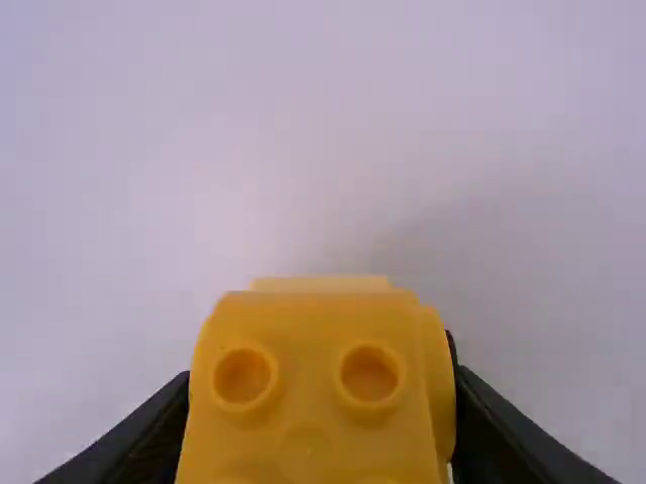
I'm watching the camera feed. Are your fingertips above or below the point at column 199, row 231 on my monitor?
below

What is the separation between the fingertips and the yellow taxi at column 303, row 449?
3.4 cm

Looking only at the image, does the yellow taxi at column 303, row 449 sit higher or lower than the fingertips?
lower

